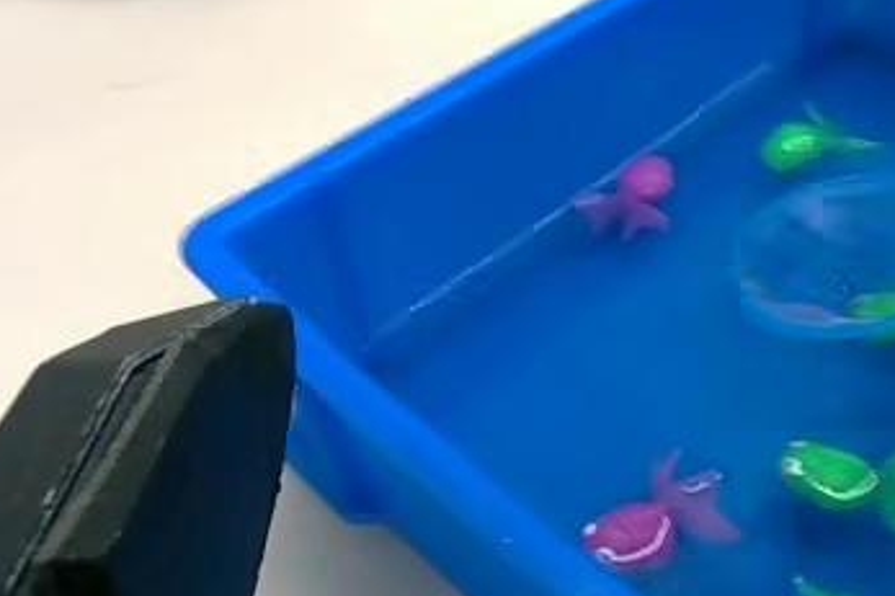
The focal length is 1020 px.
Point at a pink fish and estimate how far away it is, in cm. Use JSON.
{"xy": [646, 181], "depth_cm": 32.6}
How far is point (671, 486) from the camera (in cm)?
25.2
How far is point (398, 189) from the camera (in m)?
0.27
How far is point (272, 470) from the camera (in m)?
0.09
